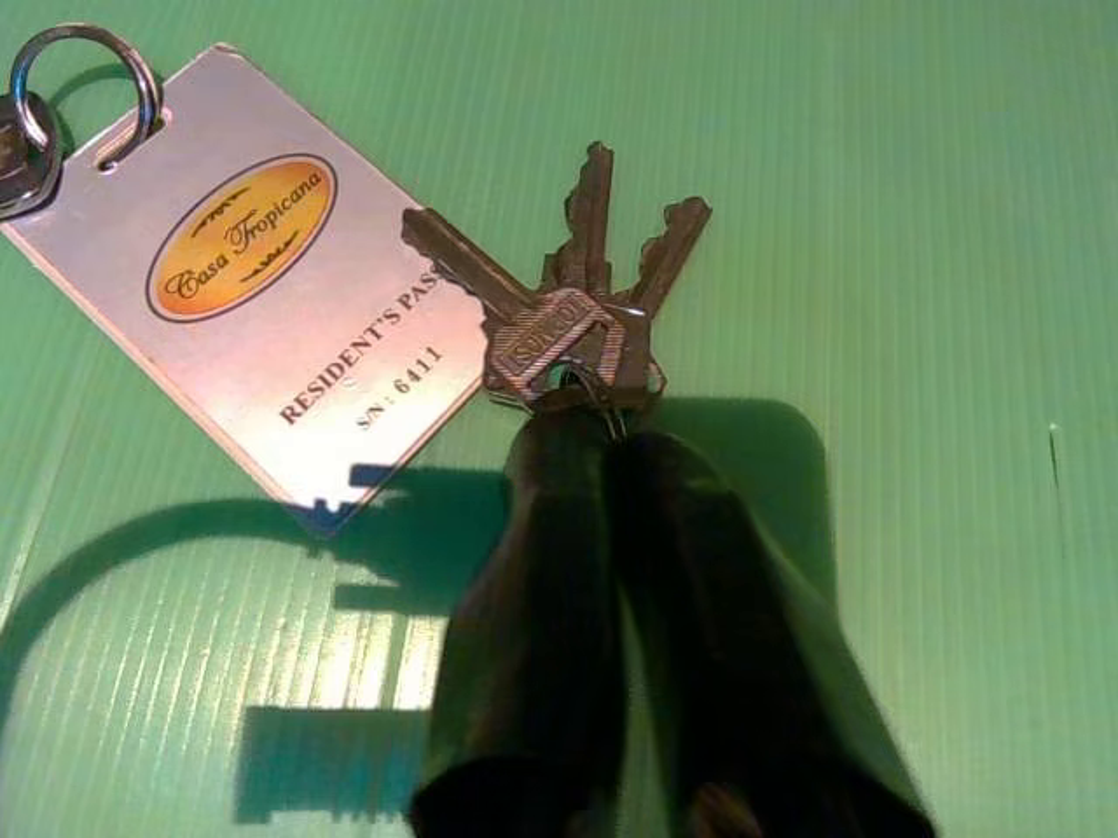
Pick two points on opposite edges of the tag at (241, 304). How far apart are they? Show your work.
True size ~ 5.0 cm
Edges: (162, 385), (376, 169)
Apparent size = sqrt((376 - 162)**2 + (385 - 169)**2) = 304 px
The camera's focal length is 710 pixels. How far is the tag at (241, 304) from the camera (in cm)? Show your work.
Depth = focal length * true size / apparent size = 710 * 5.0 / 304 = 11.7 cm
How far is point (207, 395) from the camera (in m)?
0.111
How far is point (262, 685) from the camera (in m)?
0.101
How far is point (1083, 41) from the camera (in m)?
0.135
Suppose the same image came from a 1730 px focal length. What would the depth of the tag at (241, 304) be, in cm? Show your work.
Depth = focal length * true size / apparent size = 1730 * 5.0 / 304 = 28.5 cm
